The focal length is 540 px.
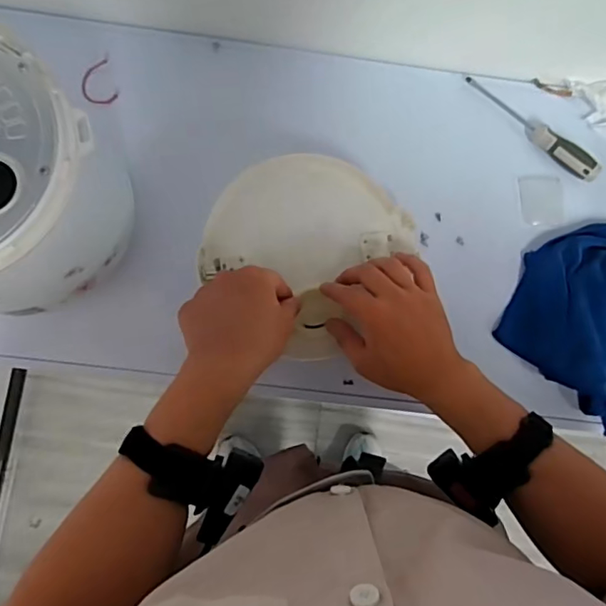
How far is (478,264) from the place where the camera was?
602mm

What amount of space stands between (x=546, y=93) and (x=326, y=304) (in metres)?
0.387

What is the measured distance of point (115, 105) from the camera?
0.624m

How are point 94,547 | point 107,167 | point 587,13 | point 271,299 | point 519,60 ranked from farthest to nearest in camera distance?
point 519,60
point 587,13
point 107,167
point 271,299
point 94,547

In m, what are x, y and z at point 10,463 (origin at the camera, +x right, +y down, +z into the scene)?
(-0.787, 0.433, 1.506)

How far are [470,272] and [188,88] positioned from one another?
1.300ft

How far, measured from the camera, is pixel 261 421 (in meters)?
1.526

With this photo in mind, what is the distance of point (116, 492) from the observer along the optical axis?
1.250 feet

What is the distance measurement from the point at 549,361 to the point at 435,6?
52.3 cm

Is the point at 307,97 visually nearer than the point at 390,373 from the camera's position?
No

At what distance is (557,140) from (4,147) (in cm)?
55.0

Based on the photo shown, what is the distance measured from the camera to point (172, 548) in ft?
1.313

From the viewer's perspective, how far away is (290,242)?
0.575 meters

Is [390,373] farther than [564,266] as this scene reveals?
No

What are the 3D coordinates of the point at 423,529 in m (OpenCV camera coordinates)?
(0.077, 0.142, 0.334)

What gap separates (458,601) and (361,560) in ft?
0.192

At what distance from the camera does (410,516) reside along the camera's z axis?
352 millimetres

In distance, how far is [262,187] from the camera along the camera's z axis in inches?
21.83

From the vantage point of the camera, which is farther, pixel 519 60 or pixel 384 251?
pixel 519 60

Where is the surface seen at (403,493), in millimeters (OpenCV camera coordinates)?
(75, 141, 394)

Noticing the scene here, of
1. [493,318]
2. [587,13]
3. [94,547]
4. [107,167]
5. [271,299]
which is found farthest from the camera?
[587,13]

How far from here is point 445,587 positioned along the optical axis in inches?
10.95

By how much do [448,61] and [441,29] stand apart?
45 mm
